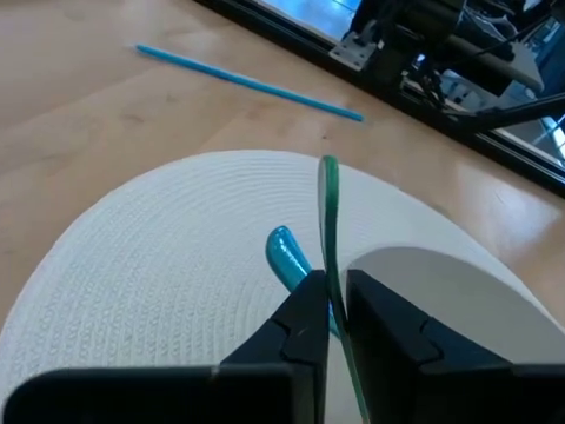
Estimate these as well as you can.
Depth aside, aligning with the blue straw-like stick needs a move of 6 in to the left and 3 in up.
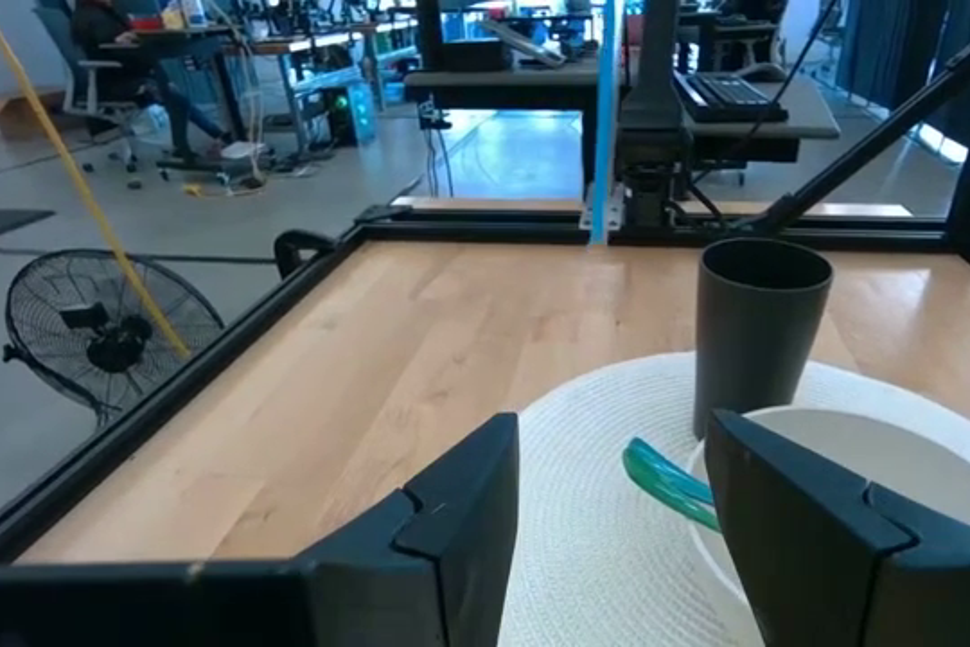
Depth aside, aligning with the bowl located at (899, 459) needs a move of 7 in to the right and 4 in down.
